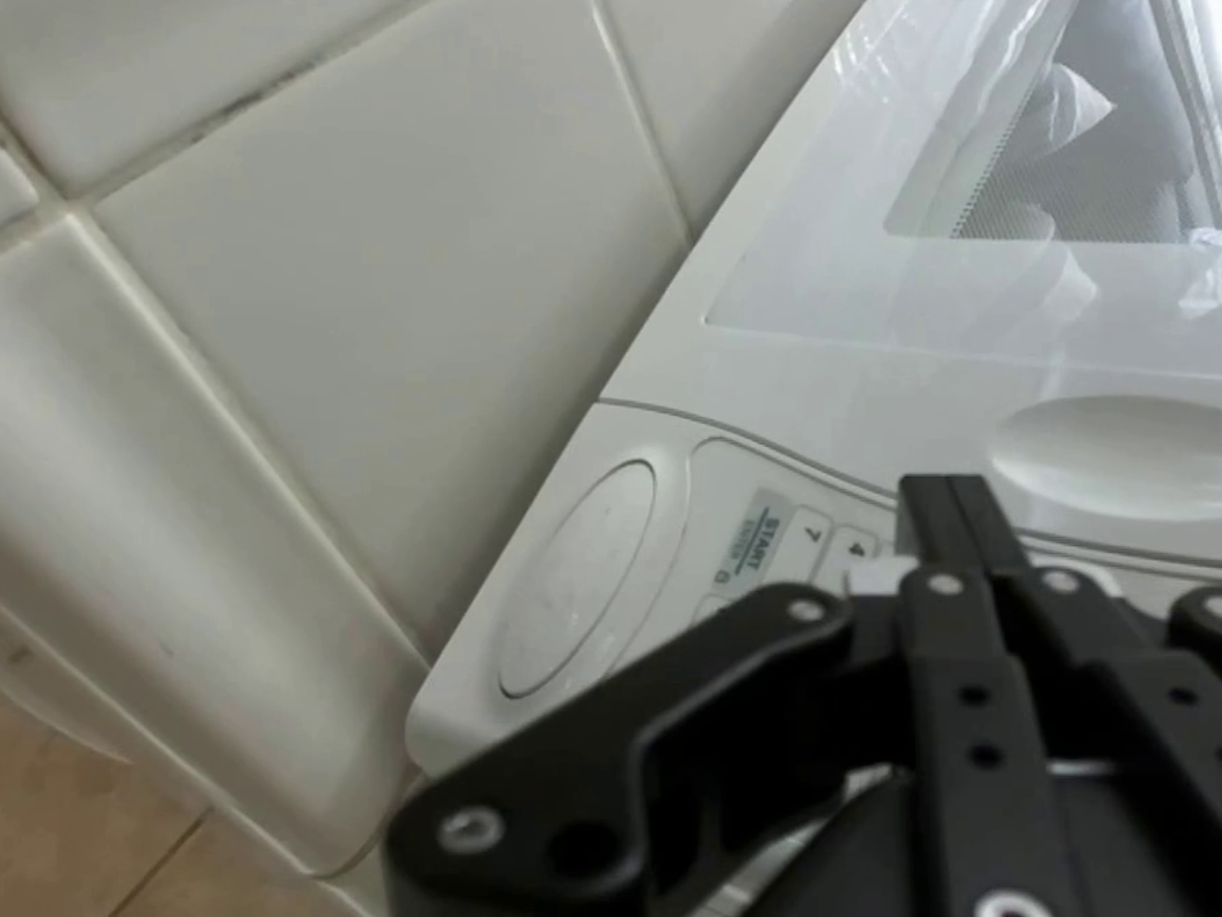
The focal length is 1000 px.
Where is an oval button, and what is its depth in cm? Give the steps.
Pixel: (573, 575)
Opposite edges: (501, 686), (648, 465)
Apparent size = sqrt((648 - 501)^2 + (686 - 465)^2) = 265 px
Physical size ≈ 6.3 cm
Distance from the camera = focal length * physical size / apparent size = 1000 * 6.3 / 265 = 23.8 cm
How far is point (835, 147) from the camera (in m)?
0.311
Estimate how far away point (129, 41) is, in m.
0.178
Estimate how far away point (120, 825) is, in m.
1.056
